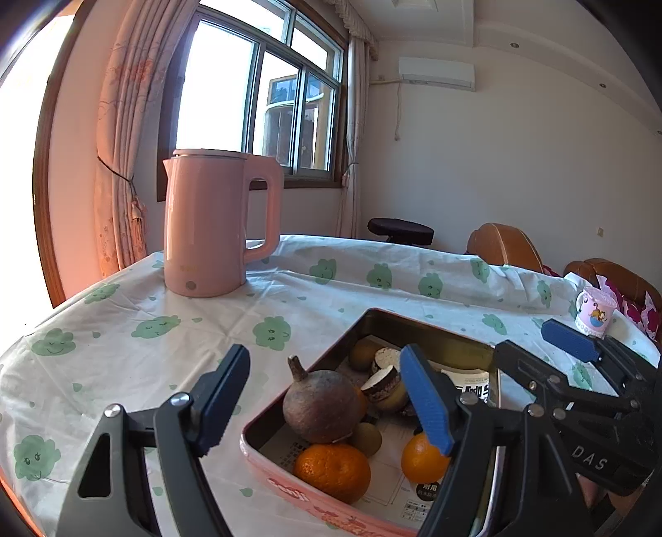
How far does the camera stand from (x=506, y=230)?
1255mm

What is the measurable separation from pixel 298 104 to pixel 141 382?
1.98m

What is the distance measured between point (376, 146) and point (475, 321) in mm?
2486

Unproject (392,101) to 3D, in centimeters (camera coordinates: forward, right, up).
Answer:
(206.2, 71.3, 188.7)

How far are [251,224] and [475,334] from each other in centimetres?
135.1

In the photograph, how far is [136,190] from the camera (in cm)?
72.6

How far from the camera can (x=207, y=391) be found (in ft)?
0.25

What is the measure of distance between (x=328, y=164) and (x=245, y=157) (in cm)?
207.4

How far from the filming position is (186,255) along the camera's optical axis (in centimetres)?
32.5

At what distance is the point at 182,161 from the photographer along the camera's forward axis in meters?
0.28

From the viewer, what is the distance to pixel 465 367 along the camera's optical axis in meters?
0.23

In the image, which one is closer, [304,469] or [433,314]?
[304,469]

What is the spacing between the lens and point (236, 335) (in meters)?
0.27

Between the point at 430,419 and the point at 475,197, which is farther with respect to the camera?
the point at 475,197

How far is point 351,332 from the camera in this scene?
0.23 metres

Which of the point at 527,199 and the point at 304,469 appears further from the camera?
the point at 527,199

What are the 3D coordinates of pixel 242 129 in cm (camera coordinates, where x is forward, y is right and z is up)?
(123.1, -47.8, 90.3)

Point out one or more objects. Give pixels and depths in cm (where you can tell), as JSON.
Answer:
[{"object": "stem", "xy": [297, 369], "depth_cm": 14.3}, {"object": "cloud-print cloth", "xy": [165, 330], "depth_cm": 26.0}, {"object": "pink kettle", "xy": [215, 223], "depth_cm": 32.7}, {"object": "small pink cup", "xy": [596, 313]}, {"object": "pink-rimmed metal tray", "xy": [314, 501]}]
